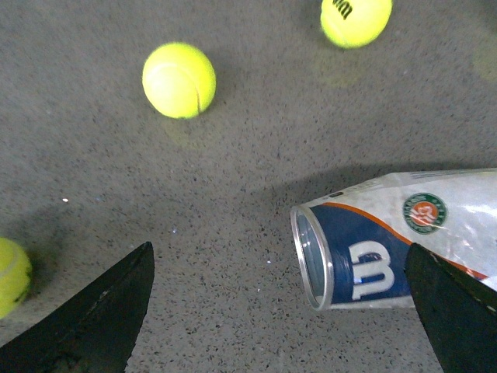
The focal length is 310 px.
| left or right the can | Right. |
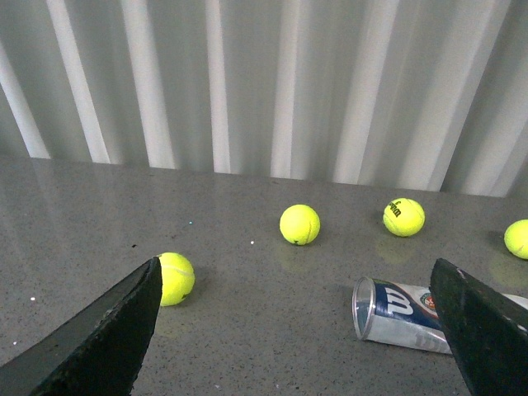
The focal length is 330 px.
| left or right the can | Right. |
